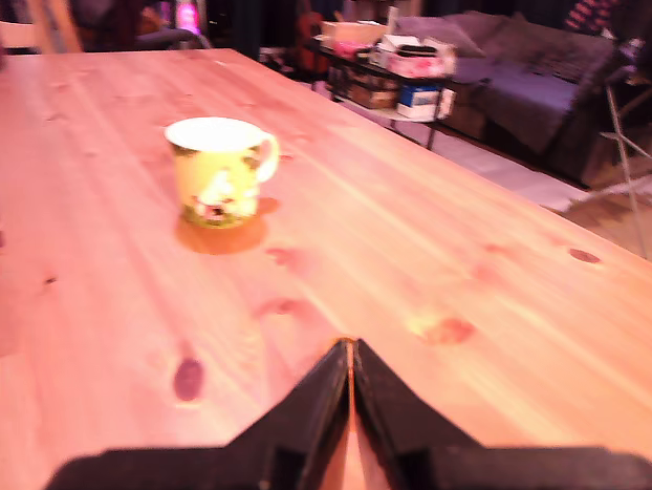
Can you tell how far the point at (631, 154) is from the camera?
2238 millimeters
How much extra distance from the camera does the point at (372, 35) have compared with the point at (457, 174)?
2073 millimeters
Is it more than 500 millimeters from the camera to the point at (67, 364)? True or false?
False
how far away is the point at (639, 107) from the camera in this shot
2166 millimeters
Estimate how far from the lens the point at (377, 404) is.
90 millimeters
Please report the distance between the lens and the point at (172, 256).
379 millimeters
